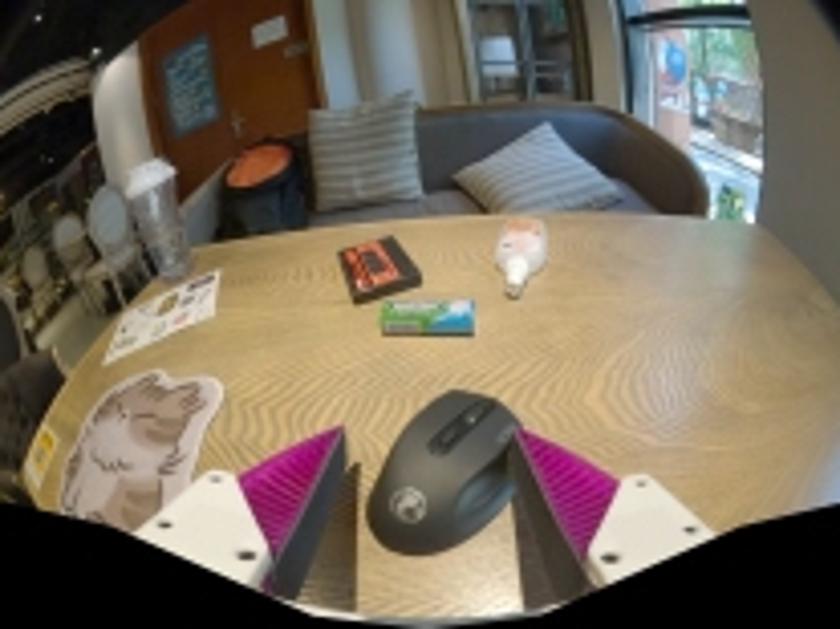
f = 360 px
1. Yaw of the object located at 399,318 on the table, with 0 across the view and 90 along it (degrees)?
11 deg.
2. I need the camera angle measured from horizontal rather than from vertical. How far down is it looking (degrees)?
37 deg.
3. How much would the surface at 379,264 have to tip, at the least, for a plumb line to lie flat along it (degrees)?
90 deg.
